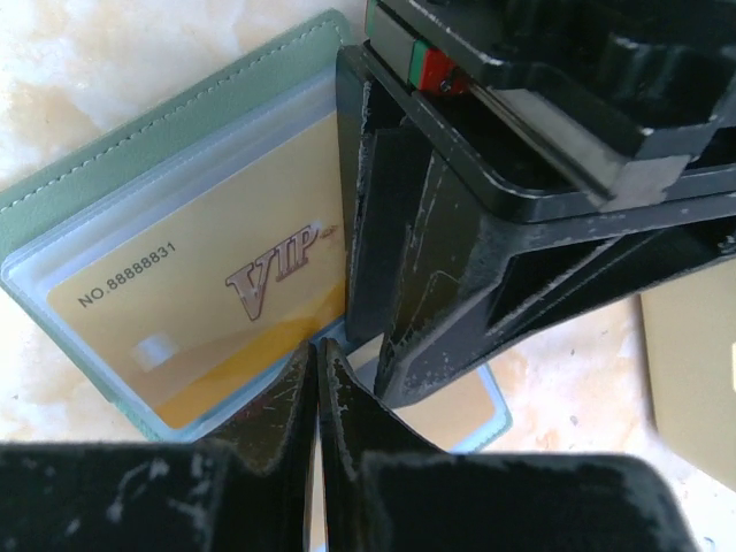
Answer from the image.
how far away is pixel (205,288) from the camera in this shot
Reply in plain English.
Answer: About 12.6 centimeters from the camera.
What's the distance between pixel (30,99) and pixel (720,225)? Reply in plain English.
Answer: The distance is about 14.9 centimeters.
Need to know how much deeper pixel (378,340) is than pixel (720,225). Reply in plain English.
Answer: 5.4 centimeters, approximately.
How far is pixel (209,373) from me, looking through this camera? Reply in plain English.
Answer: It's 13.2 centimeters away.
